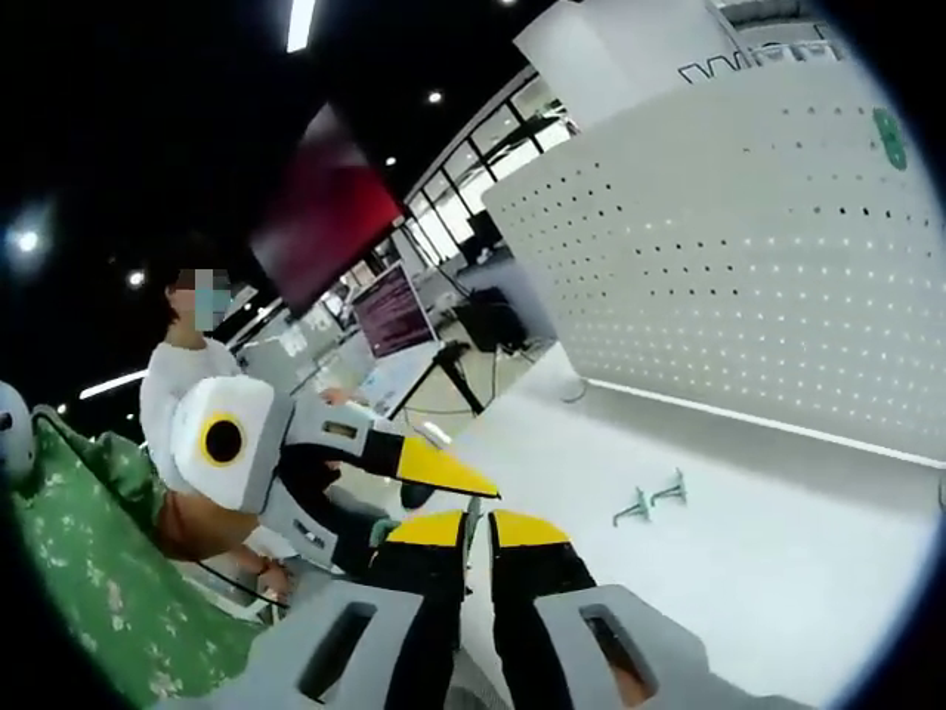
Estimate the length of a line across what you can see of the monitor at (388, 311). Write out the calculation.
True size ≈ 21.6 cm
Edges: (374, 281), (406, 348)
Apparent size = √((406 − 374)² + (348 − 281)²) = 74 px
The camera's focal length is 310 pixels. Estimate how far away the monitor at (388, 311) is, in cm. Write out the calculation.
Depth = focal length × true size / apparent size = 310 × 21.6 / 74 = 90.5 cm
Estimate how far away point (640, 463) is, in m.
0.347
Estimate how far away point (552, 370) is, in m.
0.649
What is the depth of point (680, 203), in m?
0.211
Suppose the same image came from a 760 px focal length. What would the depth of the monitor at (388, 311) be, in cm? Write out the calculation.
Depth = focal length × true size / apparent size = 760 × 21.6 / 74 = 221.8 cm
